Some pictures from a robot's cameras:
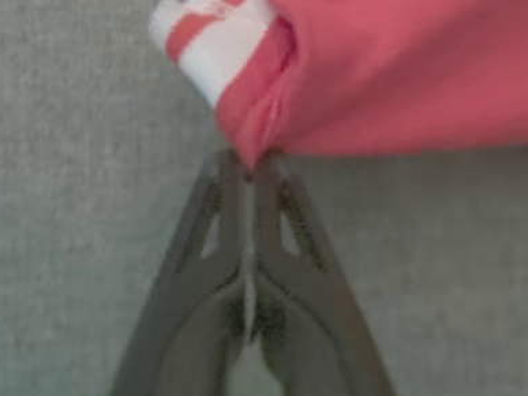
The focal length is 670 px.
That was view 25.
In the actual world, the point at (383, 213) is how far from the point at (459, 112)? around 0.024 metres
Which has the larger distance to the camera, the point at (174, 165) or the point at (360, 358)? the point at (174, 165)
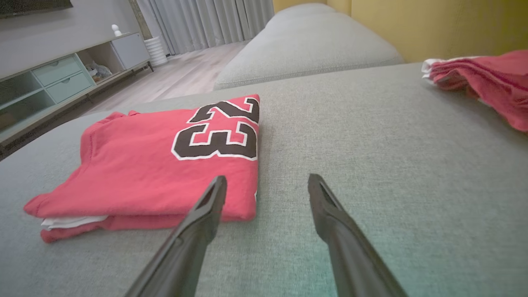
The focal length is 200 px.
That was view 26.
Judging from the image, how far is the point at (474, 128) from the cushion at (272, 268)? around 0.218 metres
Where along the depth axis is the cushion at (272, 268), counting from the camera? around 0.129 metres
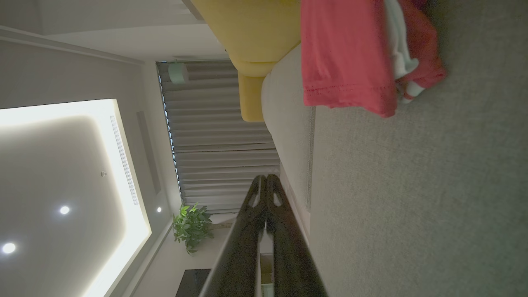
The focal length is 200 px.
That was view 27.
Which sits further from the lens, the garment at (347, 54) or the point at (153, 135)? the point at (153, 135)
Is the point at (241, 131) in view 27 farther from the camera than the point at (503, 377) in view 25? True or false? true
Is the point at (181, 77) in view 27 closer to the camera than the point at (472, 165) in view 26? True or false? false
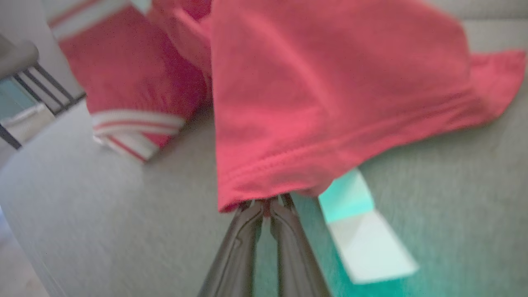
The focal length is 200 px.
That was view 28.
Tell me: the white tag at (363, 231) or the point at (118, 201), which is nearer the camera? the white tag at (363, 231)
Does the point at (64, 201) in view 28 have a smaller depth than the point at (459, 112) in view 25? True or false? false
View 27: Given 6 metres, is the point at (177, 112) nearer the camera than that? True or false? true
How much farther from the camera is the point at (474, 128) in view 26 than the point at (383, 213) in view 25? 0.049 metres
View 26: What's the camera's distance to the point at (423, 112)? around 0.207 metres
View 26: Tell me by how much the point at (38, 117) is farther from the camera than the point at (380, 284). around 1.458 metres
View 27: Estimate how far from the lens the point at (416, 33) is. around 0.109 metres
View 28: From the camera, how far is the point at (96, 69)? around 0.144 metres
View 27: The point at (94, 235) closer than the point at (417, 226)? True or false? false
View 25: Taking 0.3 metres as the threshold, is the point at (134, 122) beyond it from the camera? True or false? false
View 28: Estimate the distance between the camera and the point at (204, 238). around 0.124 metres
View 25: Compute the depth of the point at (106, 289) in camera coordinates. around 0.114 metres
